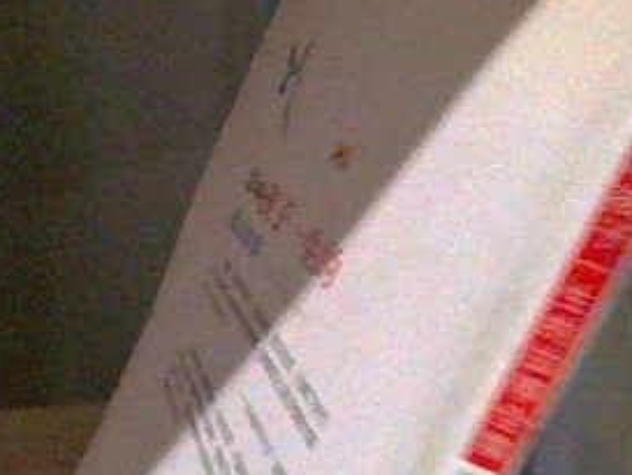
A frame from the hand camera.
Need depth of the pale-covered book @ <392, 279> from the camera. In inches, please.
Approximately 5.2 in.
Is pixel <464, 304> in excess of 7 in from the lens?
nope
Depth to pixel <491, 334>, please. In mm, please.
Depth: 109 mm.
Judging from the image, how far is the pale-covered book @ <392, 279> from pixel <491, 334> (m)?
Around 0.027 m, point to point.
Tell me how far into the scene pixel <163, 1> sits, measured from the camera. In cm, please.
43.1 cm.
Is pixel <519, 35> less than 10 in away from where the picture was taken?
yep
